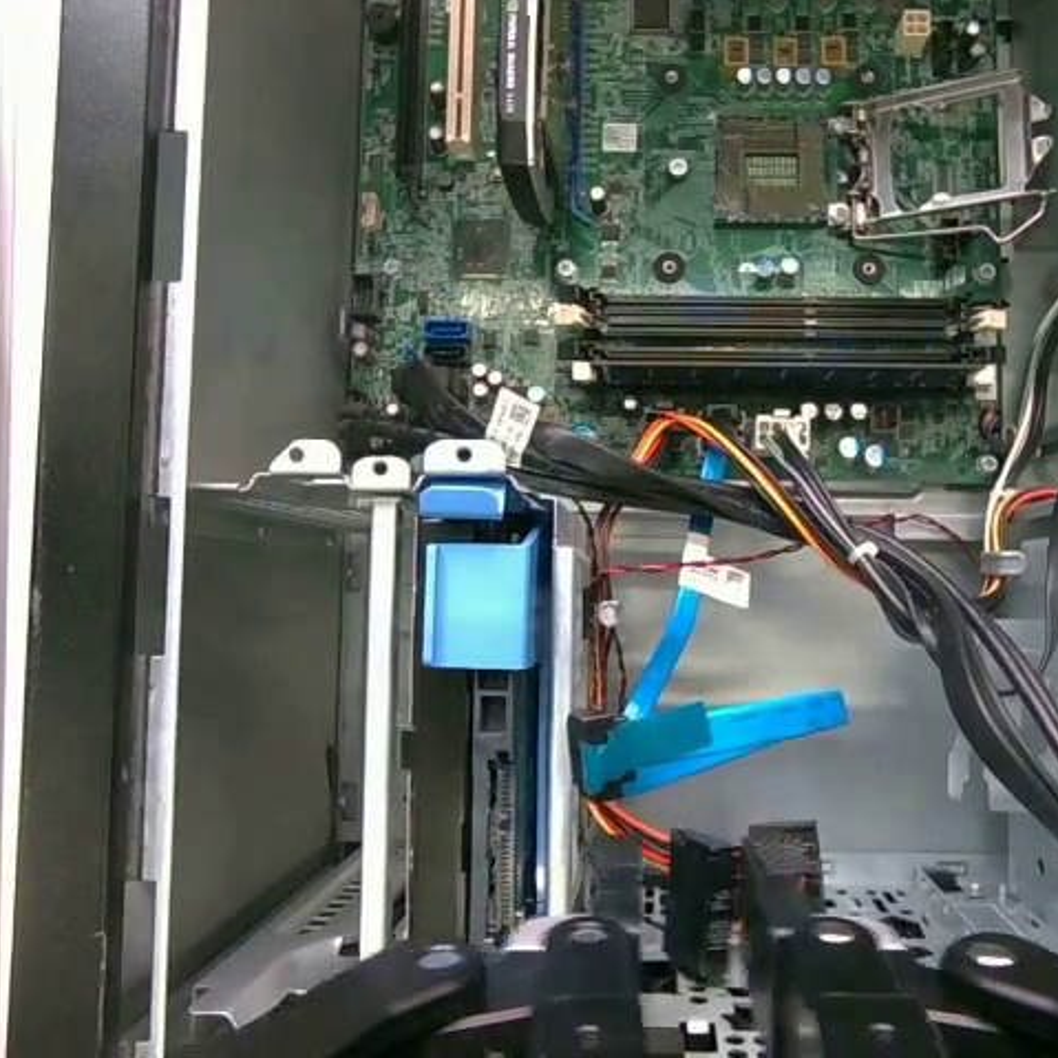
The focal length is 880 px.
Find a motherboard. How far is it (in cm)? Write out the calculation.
Pixel: (610, 197)
Endpoints: (356, 245), (999, 245)
Size in pixels = 999 − 356 = 643 px
True size ≈ 24.2 cm
Depth = focal length × true size ÷ size in pixels = 880 × 24.2 ÷ 643 = 33.1 cm
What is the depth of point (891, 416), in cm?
31.8
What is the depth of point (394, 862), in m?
0.188
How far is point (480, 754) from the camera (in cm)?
18.7
